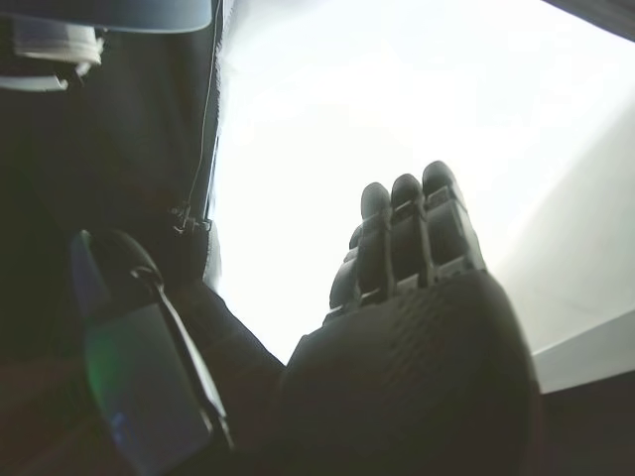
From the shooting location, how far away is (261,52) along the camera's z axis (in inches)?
14.67

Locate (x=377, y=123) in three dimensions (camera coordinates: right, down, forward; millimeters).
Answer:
(38, -114, 302)

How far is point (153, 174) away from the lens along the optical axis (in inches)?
17.96

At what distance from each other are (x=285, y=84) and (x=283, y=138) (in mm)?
62

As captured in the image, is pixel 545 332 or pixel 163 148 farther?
pixel 163 148

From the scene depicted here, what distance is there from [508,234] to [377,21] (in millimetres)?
217

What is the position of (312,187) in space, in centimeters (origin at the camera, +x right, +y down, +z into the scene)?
(-3.3, -6.6, 39.0)

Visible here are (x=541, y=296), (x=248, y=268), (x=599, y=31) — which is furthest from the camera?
(x=248, y=268)

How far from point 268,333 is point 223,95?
0.428 metres

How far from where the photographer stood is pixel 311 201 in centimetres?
40.0

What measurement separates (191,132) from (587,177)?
0.478 m

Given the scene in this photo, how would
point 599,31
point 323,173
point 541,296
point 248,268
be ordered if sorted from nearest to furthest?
point 599,31 < point 541,296 < point 323,173 < point 248,268

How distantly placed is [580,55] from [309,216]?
1.004ft

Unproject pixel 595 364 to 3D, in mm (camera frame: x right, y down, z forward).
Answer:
(198, 95, 231)

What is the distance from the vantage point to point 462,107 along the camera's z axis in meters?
0.247

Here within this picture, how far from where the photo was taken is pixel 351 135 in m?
0.326

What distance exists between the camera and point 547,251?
241 mm

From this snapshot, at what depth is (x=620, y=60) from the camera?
179mm

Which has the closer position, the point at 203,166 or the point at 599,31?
the point at 599,31

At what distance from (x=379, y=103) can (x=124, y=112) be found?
0.350m

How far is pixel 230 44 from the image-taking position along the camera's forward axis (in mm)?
405

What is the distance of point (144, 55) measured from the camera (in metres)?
0.394

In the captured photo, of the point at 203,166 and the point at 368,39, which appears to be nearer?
the point at 368,39
